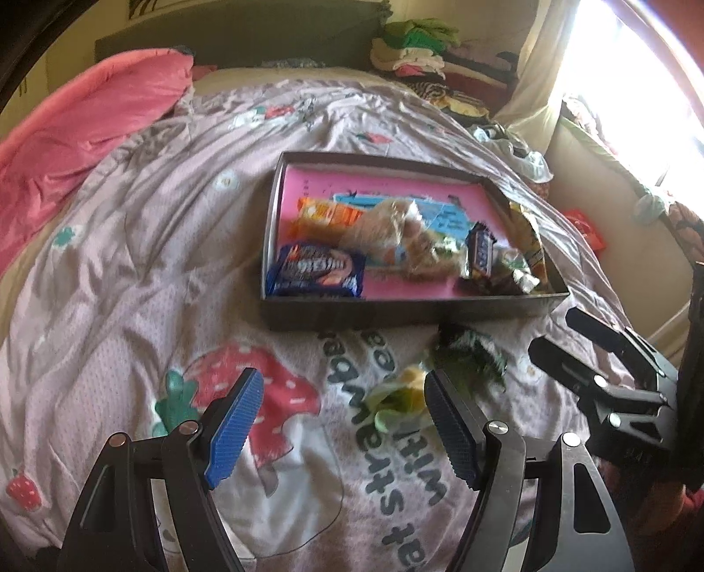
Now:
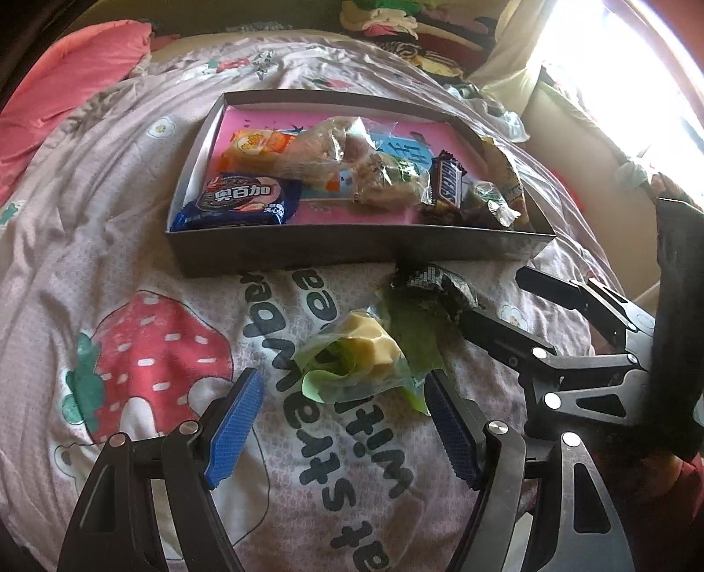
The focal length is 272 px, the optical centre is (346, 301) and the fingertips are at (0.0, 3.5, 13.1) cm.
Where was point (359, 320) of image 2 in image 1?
[414, 373]
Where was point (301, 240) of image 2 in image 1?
[369, 309]
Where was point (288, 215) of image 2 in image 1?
[360, 289]
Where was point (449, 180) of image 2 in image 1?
[482, 251]
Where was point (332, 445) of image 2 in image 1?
[390, 464]
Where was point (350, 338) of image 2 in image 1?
[409, 388]
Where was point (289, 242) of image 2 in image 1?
[359, 310]
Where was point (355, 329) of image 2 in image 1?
[412, 381]
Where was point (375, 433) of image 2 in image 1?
[420, 456]
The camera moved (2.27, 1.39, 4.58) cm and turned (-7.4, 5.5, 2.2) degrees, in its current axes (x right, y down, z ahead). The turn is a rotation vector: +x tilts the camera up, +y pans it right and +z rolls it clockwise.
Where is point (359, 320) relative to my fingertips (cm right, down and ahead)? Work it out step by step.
In image 1: (414, 373)
Lens distortion: too large to triangulate
Estimated depth ≈ 12.8 cm
Right of the camera = (x - centre x) · depth / focal length = (359 - 346) · 12.8 / 272 = 0.6 cm
Down from the camera = (y - centre y) · depth / focal length = (320 - 301) · 12.8 / 272 = 0.9 cm
Offset = (right, down, depth) - fingertips = (0.6, 0.9, 12.8) - (0.0, 3.5, 13.1) = (0.6, -2.6, -0.3) cm
Between the fingers? no
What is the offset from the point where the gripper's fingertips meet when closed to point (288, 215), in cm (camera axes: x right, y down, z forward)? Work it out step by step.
In image 1: (360, 289)
Lens distortion: small
Corrected for the turn = (360, 289) rotated by (7.4, -5.5, -2.2) degrees = (333, 253)
Disparity in x = 333 - 288 = 45 px
Pixels from centre = 333 - 346 = -13 px
Depth = (focal length · move right - pixels from centre · move ahead) / disparity = (272 · 2.27 - (-13) · 4.58) / 45 = (617.44 - (-59.54)) / 45 = 676.98 / 45 = 15.0 cm
Right of the camera ≈ -3.4 cm
Down from the camera ≈ -5.0 cm
Offset = (right, down, depth) - fingertips = (-3.4, -5.0, 15.0) - (0.0, 3.5, 13.1) = (-3.4, -8.5, 1.9) cm
Between the fingers? no
